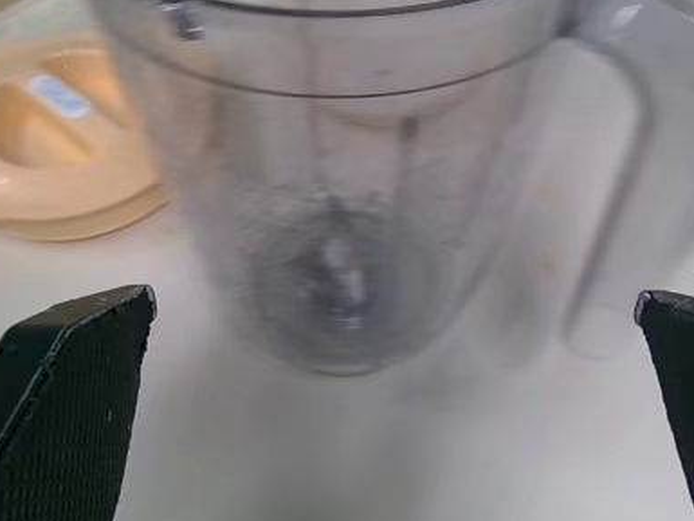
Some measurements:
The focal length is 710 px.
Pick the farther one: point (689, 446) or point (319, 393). Point (319, 393)
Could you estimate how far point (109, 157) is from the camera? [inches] Approximately 12.4 inches
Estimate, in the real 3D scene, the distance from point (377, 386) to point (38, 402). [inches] Approximately 8.4 inches
